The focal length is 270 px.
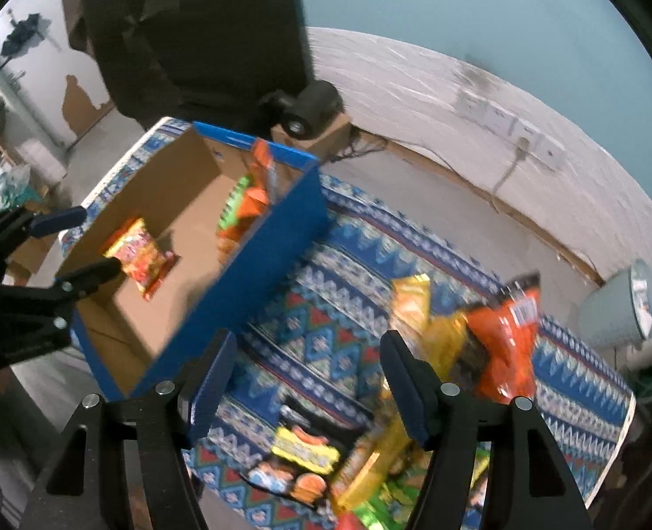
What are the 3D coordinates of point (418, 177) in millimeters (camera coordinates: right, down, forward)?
(310, -288, 838)

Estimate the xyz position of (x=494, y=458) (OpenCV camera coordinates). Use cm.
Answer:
(5.3, 5.9, 5.5)

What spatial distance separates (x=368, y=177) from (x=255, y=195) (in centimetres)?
71.2

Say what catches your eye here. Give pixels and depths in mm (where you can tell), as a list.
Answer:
- patterned blue mat (327,326): 287 mm
- pale bin (617,308)
- small red-yellow snack bag (140,257): 303 mm
- large orange-green chip bag (242,211): 228 mm
- blue-edged cardboard box (274,255): 267 mm

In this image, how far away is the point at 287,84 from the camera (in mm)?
739

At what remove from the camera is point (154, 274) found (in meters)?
0.319

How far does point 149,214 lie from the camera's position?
1.090 feet

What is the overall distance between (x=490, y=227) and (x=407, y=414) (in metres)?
0.849

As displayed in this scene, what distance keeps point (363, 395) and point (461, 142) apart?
0.754 meters

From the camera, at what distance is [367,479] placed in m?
0.179

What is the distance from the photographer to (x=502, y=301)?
0.756ft

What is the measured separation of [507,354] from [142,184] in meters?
0.475

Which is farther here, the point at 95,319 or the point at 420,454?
the point at 95,319

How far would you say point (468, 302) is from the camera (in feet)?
0.942

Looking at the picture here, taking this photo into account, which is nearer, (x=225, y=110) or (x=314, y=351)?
(x=314, y=351)

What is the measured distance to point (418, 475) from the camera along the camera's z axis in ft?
0.565

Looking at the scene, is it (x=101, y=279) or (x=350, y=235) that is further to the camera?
(x=350, y=235)

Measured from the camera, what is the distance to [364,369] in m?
0.275
